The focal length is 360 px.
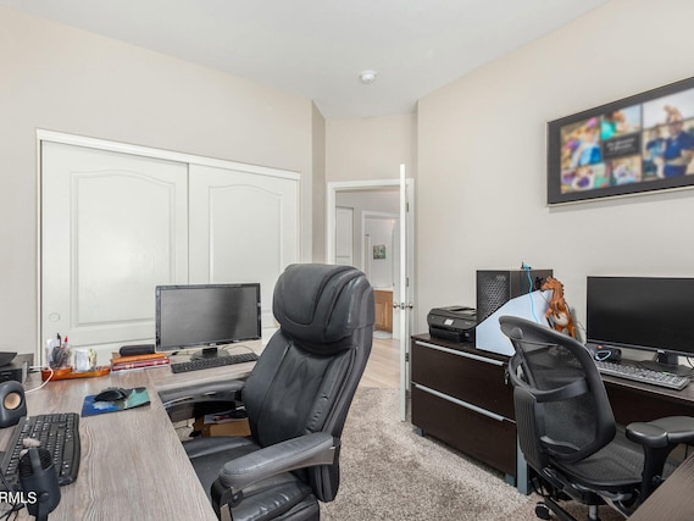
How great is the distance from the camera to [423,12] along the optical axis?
220 centimetres

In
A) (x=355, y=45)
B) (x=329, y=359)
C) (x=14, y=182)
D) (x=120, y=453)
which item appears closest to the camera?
(x=120, y=453)

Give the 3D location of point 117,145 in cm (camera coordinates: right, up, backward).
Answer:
(-156, 78, -243)

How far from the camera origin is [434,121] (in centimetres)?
323

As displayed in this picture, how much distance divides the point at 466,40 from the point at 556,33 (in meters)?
0.55

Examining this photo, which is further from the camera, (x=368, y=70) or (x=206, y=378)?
(x=368, y=70)

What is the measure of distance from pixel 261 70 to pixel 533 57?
1991mm

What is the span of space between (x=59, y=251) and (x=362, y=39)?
2424 mm

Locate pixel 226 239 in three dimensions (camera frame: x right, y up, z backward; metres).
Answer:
(-0.98, 0.17, -2.92)

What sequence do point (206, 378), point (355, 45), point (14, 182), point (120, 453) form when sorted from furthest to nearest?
point (355, 45) → point (14, 182) → point (206, 378) → point (120, 453)

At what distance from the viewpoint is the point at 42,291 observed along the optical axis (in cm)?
220

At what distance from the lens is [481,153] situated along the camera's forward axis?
285cm

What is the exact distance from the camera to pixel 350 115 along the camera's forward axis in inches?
146

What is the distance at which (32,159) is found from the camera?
2.15 m

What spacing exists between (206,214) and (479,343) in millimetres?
2201

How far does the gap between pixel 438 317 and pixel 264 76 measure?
2363 mm

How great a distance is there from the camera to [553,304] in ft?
6.95

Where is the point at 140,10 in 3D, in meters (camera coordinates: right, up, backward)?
(-1.23, 1.50, -2.14)

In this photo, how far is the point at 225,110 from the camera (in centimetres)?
291

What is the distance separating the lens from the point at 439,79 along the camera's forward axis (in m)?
3.04

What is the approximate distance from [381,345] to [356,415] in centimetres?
246

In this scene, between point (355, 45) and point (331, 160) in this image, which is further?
point (331, 160)

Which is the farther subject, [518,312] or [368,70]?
[368,70]
